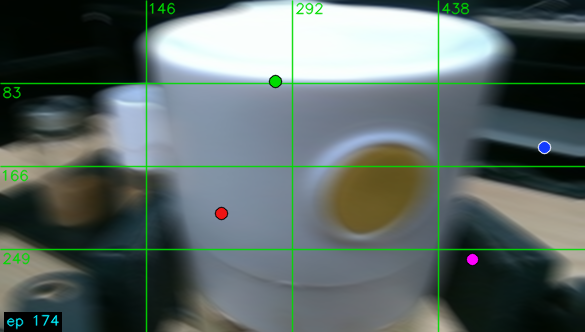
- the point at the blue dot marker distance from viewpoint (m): 1.580
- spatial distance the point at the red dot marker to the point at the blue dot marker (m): 1.823
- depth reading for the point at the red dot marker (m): 0.057
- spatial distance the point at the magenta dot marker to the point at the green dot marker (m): 0.055
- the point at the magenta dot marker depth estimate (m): 0.075
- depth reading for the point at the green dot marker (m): 0.046
